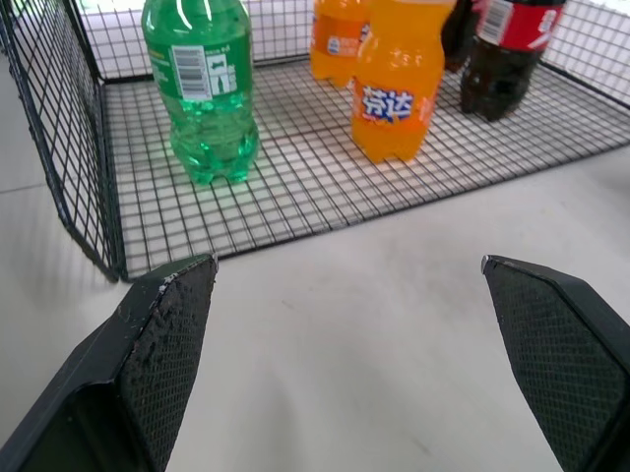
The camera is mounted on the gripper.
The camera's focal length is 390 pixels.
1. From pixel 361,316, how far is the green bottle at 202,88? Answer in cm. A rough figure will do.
16 centimetres
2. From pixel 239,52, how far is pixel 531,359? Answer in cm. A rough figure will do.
21 centimetres
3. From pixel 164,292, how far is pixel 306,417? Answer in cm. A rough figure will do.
12 centimetres
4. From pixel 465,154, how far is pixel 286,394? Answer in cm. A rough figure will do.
24 centimetres
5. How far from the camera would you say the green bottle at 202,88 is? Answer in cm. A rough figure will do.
23 centimetres
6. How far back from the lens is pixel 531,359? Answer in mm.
81 millimetres
